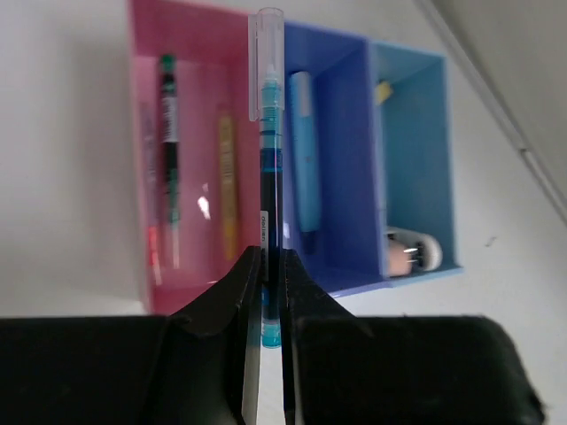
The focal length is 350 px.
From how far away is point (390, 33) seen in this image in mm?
338

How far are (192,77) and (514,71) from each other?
37.7 centimetres

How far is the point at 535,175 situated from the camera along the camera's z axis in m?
0.443

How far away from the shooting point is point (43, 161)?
0.209m

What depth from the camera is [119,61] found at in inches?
9.01

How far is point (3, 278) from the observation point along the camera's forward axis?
0.200 meters

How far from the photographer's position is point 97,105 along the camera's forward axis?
0.223m

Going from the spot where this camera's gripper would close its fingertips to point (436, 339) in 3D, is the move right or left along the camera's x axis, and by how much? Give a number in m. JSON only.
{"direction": "right", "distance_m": 0.020}

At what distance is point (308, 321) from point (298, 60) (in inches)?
9.93

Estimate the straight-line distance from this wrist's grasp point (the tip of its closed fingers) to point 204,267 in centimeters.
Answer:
11.0

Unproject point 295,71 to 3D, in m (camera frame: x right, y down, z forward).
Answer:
(0.007, -0.114, 0.270)

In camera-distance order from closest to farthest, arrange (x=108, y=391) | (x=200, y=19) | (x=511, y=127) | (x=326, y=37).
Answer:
(x=108, y=391) → (x=200, y=19) → (x=326, y=37) → (x=511, y=127)

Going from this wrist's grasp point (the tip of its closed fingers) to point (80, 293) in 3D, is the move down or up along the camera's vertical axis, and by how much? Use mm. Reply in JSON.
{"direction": "down", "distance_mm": 32}

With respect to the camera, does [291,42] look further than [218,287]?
Yes

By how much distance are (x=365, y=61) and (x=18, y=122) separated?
220mm

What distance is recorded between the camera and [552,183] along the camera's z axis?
1.521 feet

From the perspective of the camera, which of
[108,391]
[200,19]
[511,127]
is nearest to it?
[108,391]

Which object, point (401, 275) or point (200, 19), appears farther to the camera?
point (401, 275)

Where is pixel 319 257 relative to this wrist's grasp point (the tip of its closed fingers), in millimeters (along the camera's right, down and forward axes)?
(33, 17, 137)

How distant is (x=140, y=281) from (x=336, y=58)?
0.687 ft

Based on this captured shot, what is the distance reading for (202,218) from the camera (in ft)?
0.806

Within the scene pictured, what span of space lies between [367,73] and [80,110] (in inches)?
7.39

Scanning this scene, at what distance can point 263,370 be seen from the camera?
0.888ft

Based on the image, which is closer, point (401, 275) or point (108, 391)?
point (108, 391)

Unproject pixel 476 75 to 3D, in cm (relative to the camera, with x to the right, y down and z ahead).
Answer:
(22.0, -16.4, 39.7)

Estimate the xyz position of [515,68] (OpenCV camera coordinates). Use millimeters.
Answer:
(267, -173, 399)

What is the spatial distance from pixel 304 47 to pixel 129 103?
0.405 ft
